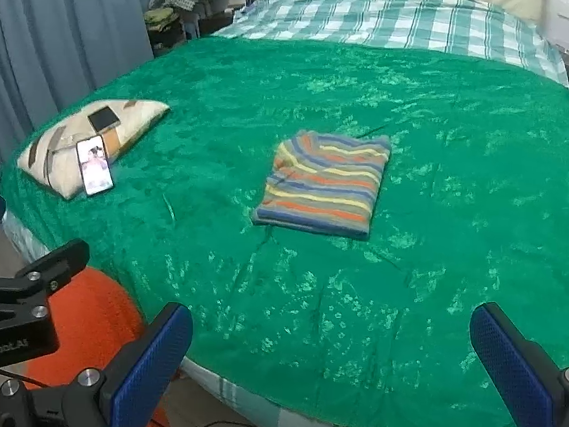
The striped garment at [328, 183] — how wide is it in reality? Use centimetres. 19 cm wide.
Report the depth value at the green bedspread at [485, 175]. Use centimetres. That's 58 cm.
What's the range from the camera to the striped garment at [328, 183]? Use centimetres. About 56 cm from the camera.
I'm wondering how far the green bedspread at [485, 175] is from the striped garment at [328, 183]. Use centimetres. It's about 31 cm.
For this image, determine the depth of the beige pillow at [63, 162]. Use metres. Estimated at 0.60 m.
